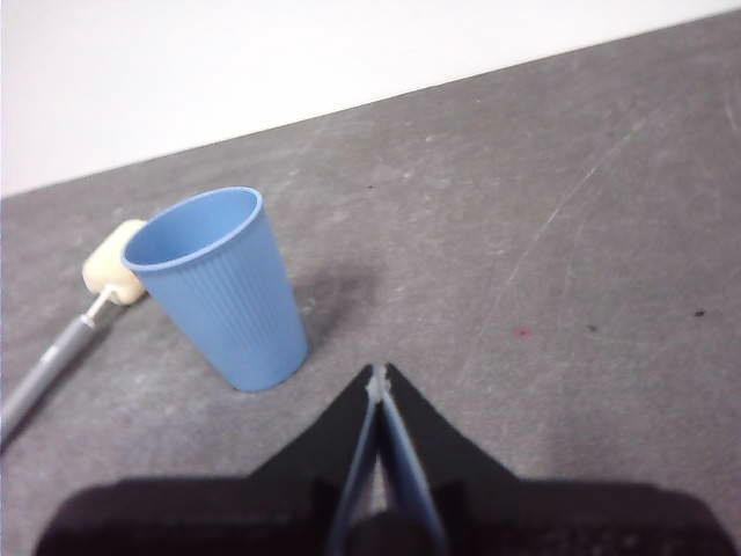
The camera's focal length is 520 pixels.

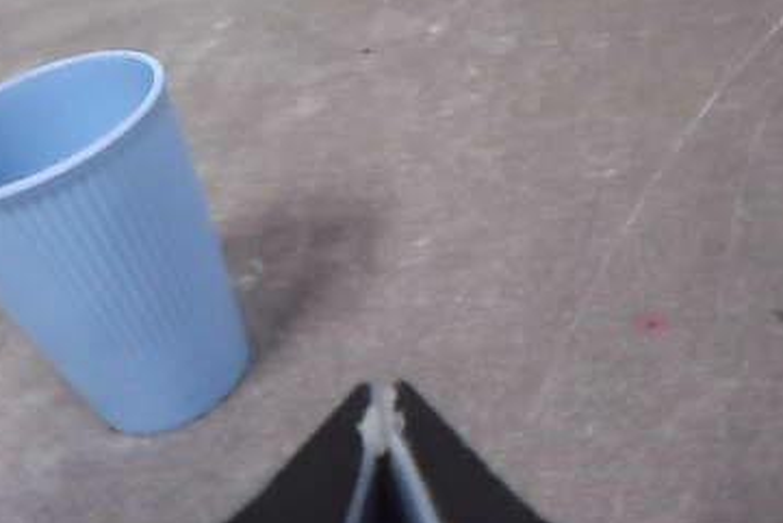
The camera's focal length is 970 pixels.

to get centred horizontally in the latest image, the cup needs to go right.
